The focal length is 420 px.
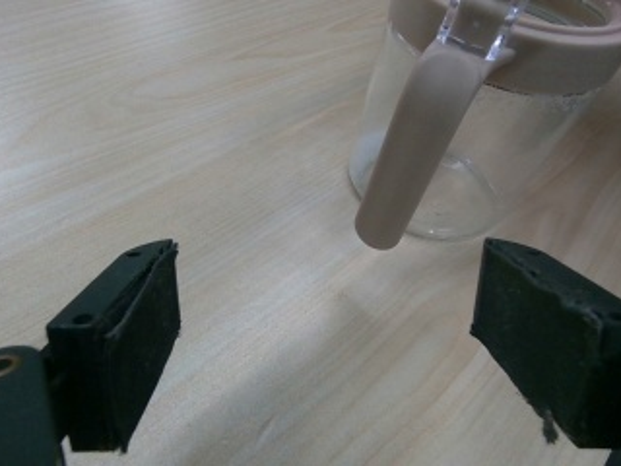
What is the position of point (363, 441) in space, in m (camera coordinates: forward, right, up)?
(0.132, 0.017, -0.065)

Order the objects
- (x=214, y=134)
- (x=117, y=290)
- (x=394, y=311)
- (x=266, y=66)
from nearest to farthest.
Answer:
(x=117, y=290), (x=394, y=311), (x=214, y=134), (x=266, y=66)

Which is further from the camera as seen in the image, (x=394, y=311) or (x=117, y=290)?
(x=394, y=311)

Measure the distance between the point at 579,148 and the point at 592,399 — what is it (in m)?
0.233

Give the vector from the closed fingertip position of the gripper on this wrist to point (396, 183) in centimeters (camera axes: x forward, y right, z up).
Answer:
(1.8, 2.1, 2.3)

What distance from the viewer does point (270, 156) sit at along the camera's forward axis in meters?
0.213

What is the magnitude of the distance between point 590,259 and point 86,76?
0.912 ft

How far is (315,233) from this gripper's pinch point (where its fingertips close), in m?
0.071

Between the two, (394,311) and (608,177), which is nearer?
(394,311)

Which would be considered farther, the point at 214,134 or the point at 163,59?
the point at 163,59

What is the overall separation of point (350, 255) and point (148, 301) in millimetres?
112

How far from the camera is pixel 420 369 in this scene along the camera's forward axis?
5.92 inches

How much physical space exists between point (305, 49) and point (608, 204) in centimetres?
20.5

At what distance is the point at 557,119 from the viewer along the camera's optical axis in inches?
5.75

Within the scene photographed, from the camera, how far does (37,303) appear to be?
0.144 m

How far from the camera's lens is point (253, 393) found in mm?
136

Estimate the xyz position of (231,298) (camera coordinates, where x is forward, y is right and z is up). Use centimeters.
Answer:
(15.8, -3.0, -2.5)

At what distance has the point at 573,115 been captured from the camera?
0.149 meters

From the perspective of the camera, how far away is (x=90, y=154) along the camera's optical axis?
0.195 m

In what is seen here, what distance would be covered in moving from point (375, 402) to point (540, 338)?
2.89 inches

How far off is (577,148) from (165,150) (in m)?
0.237

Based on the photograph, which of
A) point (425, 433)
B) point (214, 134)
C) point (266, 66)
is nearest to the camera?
point (425, 433)

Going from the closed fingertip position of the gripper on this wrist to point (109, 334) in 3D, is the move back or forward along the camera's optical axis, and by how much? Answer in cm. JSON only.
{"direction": "back", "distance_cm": 5.1}

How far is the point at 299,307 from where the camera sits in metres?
0.159

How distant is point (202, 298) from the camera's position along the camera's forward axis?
0.156m

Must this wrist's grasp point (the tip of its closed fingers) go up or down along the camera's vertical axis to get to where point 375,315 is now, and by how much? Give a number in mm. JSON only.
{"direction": "down", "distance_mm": 24}

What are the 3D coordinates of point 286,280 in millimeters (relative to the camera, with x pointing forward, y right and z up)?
(167, -10, -19)
